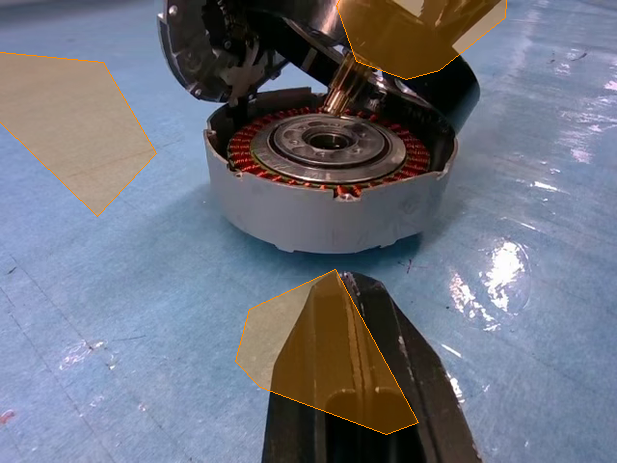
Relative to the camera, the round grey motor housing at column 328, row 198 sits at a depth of 10.8 centimeters.
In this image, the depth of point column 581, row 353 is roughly 11.0 centimeters.
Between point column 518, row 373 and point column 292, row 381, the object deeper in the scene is point column 518, row 373.
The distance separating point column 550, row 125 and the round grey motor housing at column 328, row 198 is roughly 18.9 centimeters.
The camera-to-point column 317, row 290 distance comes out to 8.6 centimeters.
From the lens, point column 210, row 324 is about 11.7 centimeters away.
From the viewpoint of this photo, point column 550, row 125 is 22.4 centimeters away.
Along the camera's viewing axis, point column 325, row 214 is 10.9 centimeters out.
